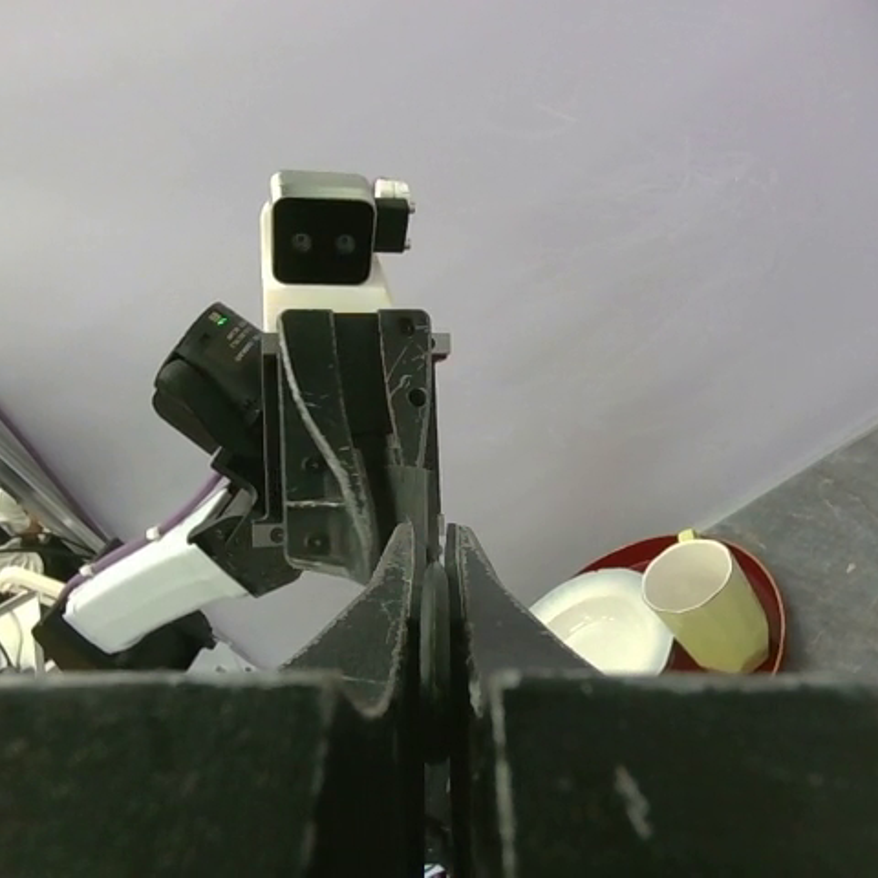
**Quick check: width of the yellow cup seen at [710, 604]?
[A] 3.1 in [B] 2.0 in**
A

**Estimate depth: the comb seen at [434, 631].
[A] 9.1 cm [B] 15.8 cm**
A

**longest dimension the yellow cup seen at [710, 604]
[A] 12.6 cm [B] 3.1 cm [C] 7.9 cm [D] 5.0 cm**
A

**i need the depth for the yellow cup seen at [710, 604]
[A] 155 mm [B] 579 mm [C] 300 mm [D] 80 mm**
B

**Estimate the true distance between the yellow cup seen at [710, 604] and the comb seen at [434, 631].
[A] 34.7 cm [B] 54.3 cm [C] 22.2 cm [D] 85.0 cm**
B

